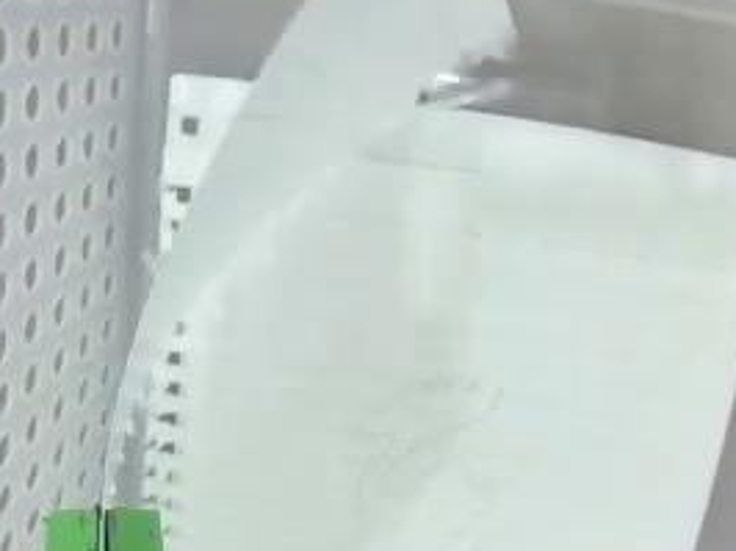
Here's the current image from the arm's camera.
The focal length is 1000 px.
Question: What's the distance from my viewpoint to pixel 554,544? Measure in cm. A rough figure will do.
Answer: Somewhere near 25 centimetres.

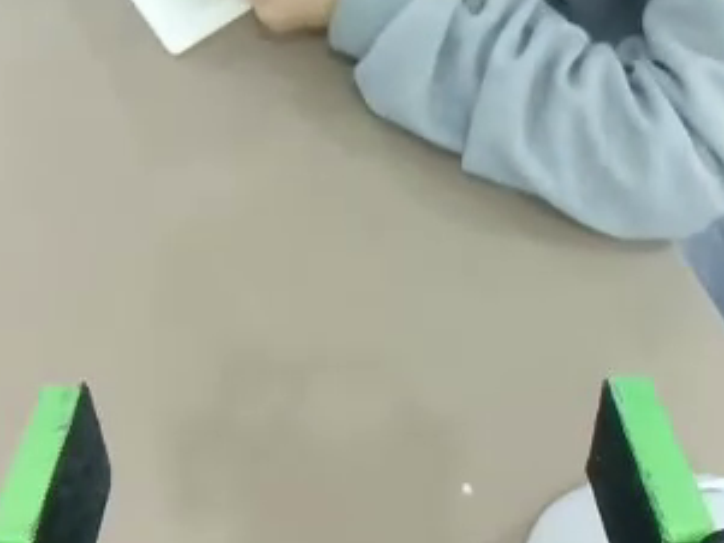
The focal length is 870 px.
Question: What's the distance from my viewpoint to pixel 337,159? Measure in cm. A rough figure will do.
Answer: Somewhere near 57 centimetres.

